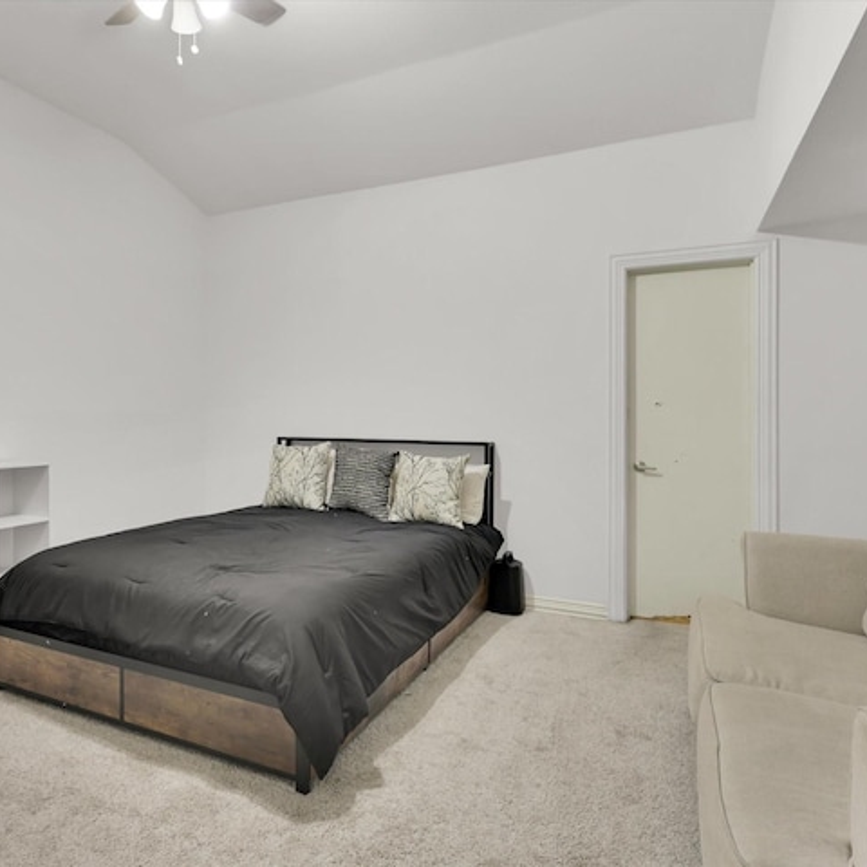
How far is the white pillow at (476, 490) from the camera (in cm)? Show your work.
Endpoints: (477, 464), (468, 524)
Physical size ≈ 35.5 cm
Apparent size = √((477 - 468)² + (524 - 464)²) = 61 px
Focal length ≈ 660 px
Depth = focal length × physical size / apparent size = 660 × 35.5 / 61 = 384.1 cm
